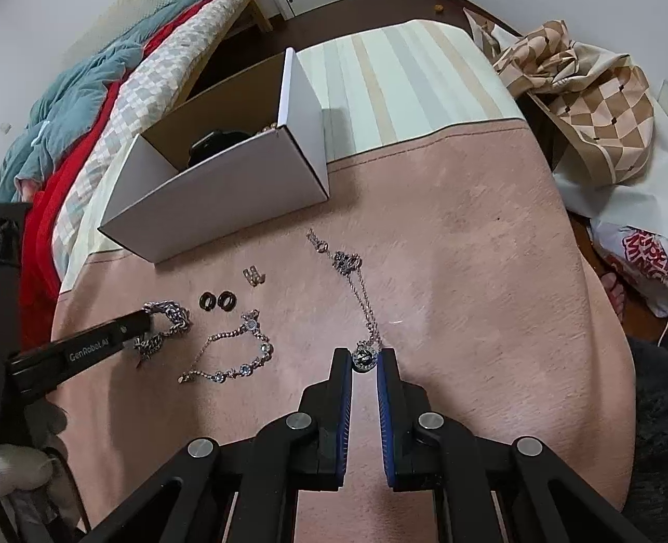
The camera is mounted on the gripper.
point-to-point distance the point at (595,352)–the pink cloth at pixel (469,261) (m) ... 0.089
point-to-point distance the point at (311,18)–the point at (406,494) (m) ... 2.295
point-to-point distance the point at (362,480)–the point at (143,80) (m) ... 0.926
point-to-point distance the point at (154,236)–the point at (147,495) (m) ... 0.223
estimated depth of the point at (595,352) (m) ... 0.123
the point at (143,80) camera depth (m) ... 0.613
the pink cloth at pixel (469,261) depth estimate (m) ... 0.164
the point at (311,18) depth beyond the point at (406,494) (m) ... 1.472
